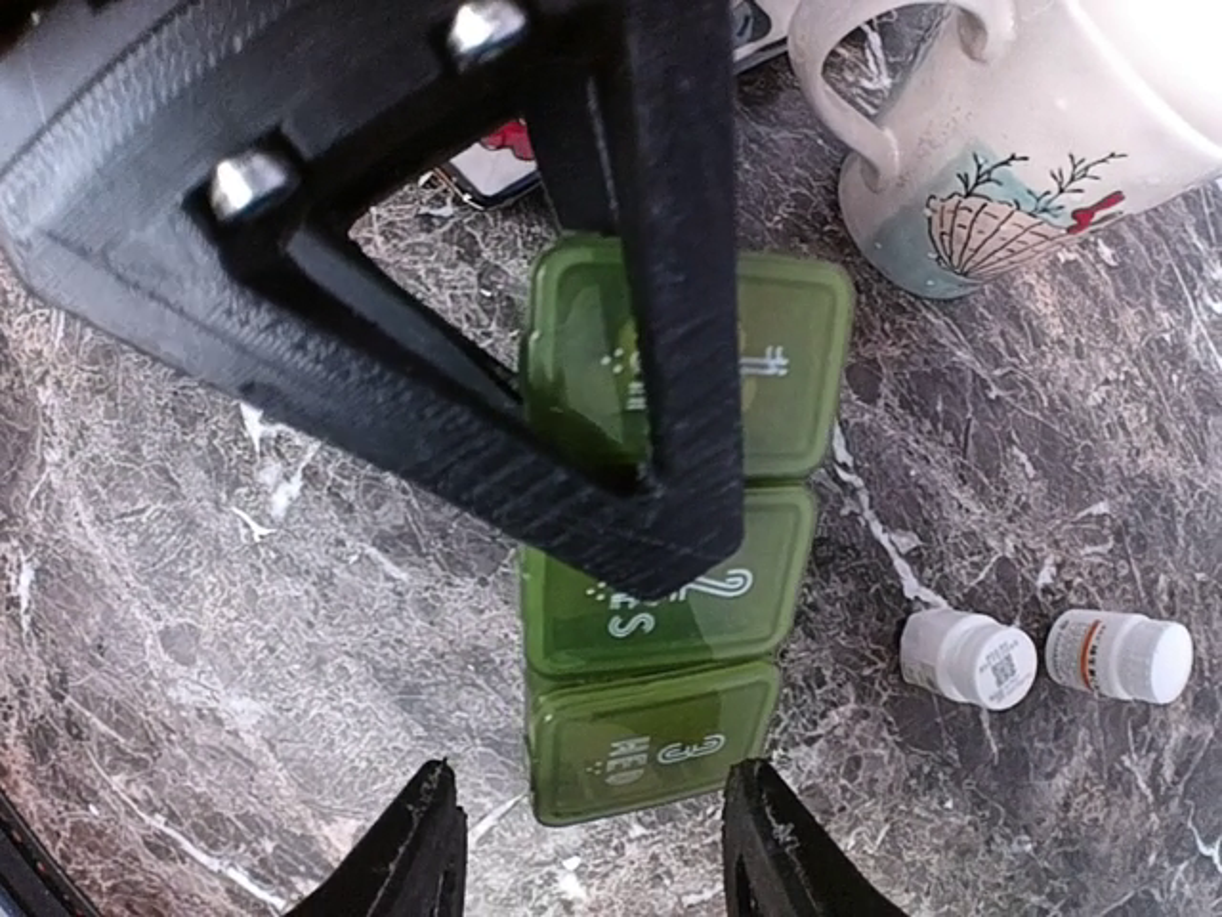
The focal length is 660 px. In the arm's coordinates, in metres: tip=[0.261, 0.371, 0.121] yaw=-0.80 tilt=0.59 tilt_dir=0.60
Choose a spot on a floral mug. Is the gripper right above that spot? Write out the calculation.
Floral mug: at (1045, 119)
Where the gripper would land: (595, 791)
Offset right in the picture ≈ 0.110 m
Offset up in the picture ≈ 0.136 m
Picture right, in the arm's axes = (cos(yaw), sin(yaw)) = (cos(-0.80), sin(-0.80)) = (0.697, -0.717)
Picture up, in the arm's axes = (-sin(yaw), cos(yaw)) = (0.717, 0.697)
Move = offset right × picture right + offset up × picture up = 0.110 × (0.697, -0.717) + 0.136 × (0.717, 0.697) = (0.174, 0.016) m
Goal = tip + move = (0.261, 0.371) + (0.174, 0.016) = (0.435, 0.387) m
Distance to move = √(0.174² + 0.016²) = 0.175 m
Lined up (within 0.02 m)? 0.175 ≥ 0.02, so no
